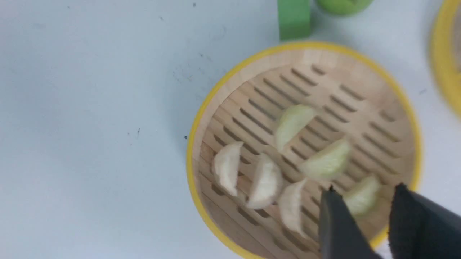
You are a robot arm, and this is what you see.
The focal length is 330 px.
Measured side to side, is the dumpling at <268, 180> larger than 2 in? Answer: No
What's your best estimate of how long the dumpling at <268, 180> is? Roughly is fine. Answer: 2 in
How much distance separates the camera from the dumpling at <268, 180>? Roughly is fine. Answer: 13 in
